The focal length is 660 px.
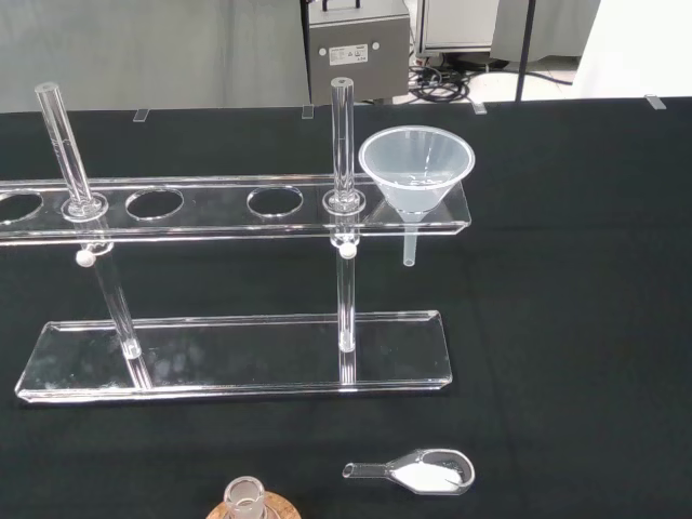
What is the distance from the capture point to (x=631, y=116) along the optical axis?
40.61 inches

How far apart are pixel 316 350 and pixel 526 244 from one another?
0.30 metres

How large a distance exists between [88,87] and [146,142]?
1.01 meters

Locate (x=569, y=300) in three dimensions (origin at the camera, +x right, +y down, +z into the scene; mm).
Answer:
(237, 42, 714)

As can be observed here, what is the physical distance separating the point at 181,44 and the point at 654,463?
167.8 centimetres

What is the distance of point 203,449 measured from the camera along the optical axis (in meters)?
0.57

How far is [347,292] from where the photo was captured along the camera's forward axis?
1.958 feet

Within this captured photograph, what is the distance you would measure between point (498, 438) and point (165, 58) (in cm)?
161.3

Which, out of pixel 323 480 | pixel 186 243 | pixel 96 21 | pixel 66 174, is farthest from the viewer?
pixel 96 21

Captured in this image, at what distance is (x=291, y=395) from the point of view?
61.6 centimetres

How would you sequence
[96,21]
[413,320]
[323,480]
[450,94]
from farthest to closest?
1. [450,94]
2. [96,21]
3. [413,320]
4. [323,480]

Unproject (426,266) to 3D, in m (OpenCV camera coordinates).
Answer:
(0.089, 0.007, 0.758)

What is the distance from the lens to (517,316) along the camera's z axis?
2.278ft

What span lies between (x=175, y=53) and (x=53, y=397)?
1.46 m

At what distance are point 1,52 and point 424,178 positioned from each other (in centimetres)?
157.7

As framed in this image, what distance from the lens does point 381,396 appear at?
61.4 cm

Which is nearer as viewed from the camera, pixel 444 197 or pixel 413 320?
pixel 444 197

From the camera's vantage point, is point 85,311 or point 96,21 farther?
point 96,21

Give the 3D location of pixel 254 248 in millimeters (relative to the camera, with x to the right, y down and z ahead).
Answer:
(-113, -15, 784)

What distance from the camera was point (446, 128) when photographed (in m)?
1.01

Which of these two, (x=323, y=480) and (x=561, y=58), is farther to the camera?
(x=561, y=58)

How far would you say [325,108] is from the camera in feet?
3.46

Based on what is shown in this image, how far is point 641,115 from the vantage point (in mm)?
1035
